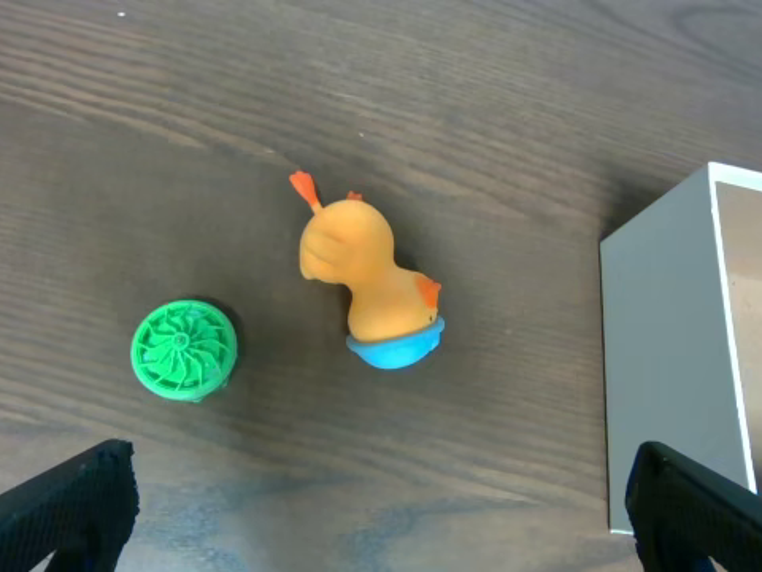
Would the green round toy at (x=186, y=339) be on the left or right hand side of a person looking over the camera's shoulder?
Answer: left
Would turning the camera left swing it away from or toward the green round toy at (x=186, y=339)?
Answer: toward
